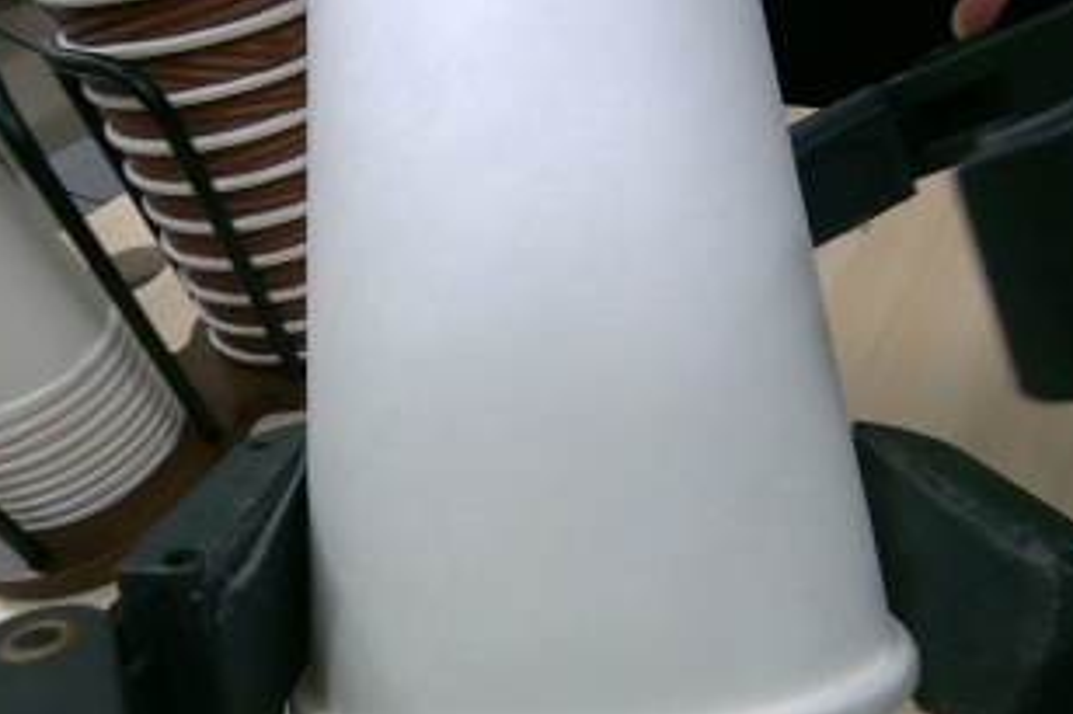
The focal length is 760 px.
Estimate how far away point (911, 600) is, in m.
0.08
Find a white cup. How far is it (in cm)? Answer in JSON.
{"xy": [573, 346], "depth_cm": 6.4}
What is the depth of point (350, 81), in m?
0.07
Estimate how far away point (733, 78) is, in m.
0.07
